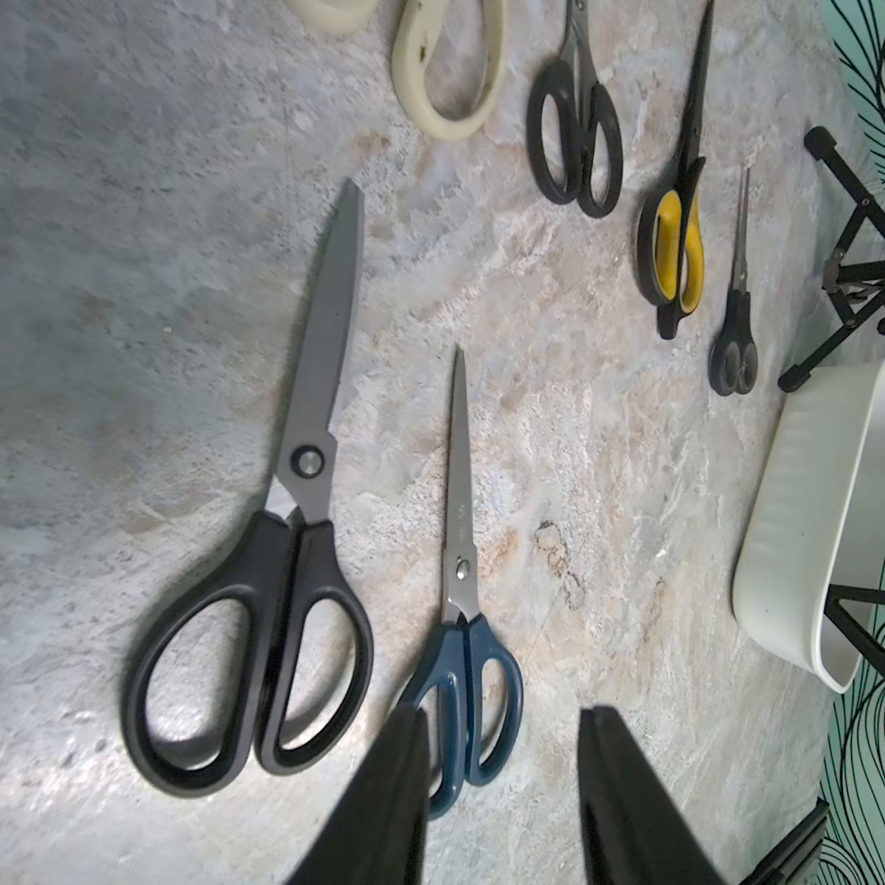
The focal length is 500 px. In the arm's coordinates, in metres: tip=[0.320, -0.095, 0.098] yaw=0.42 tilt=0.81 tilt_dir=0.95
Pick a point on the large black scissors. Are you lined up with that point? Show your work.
Large black scissors: pixel (279, 573)
Spot straight below the gripper: (328, 603)
Error right in the image ≈ -0.014 m
Error up in the image ≈ 0.012 m
Image right, in the arm's axes = (cos(yaw), sin(yaw)) = (cos(0.42), sin(0.42)) = (0.913, 0.408)
Image up, in the arm's axes = (-sin(yaw), cos(yaw)) = (-0.408, 0.913)
Move = error right · image right + error up · image up = -0.014 · (0.913, 0.408) + 0.012 · (-0.408, 0.913) = (-0.018, 0.005) m
Target = tip + move = (0.320, -0.095) + (-0.018, 0.005) = (0.302, -0.090) m
Distance to move = √((-0.018)² + 0.005²) = 0.019 m
Lined up (within 0.02 m)? 0.019 < 0.02, so yes
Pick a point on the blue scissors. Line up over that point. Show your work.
Blue scissors: pixel (462, 647)
Spot straight below the gripper: (328, 603)
Error right in the image ≈ 0.055 m
Error up in the image ≈ -0.032 m
Image right, in the arm's axes = (cos(yaw), sin(yaw)) = (cos(0.42), sin(0.42)) = (0.913, 0.408)
Image up, in the arm's axes = (-sin(yaw), cos(yaw)) = (-0.408, 0.913)
Move = error right · image right + error up · image up = 0.055 · (0.913, 0.408) + (-0.032) · (-0.408, 0.913) = (0.063, -0.007) m
Target = tip + move = (0.320, -0.095) + (0.063, -0.007) = (0.383, -0.102) m
Distance to move = √(0.063² + (-0.007)²) = 0.063 m
Lined up already (within 0.02 m)? 0.063 ≥ 0.02, so no
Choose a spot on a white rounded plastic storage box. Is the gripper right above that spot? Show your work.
White rounded plastic storage box: pixel (825, 505)
Spot straight below the gripper: (328, 603)
Error right in the image ≈ 0.357 m
Error up in the image ≈ -0.015 m (as if seen from straight overhead; perspective puts the point's pixel above the landing spot)
Image right, in the arm's axes = (cos(yaw), sin(yaw)) = (cos(0.42), sin(0.42)) = (0.913, 0.408)
Image up, in the arm's axes = (-sin(yaw), cos(yaw)) = (-0.408, 0.913)
Move = error right · image right + error up · image up = 0.357 · (0.913, 0.408) + (-0.015) · (-0.408, 0.913) = (0.332, 0.132) m
Target = tip + move = (0.320, -0.095) + (0.332, 0.132) = (0.652, 0.037) m
Distance to move = √(0.332² + 0.132²) = 0.357 m
Lined up (within 0.02 m)? 0.357 ≥ 0.02, so no
